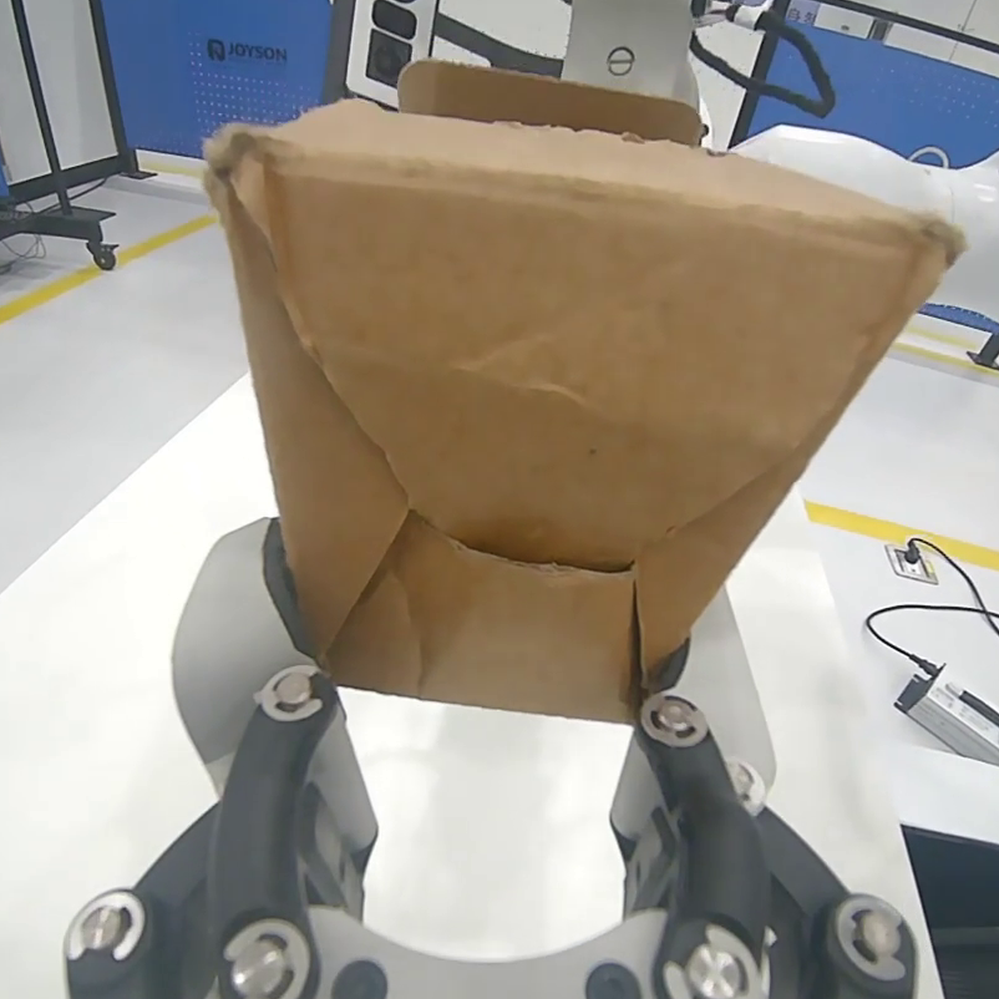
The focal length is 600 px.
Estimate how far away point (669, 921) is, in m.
0.06
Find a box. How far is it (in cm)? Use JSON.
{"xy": [552, 349], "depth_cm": 6.5}
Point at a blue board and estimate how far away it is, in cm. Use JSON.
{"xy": [213, 20], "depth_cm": 245.8}
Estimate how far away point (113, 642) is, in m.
0.36
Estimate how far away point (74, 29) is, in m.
2.44
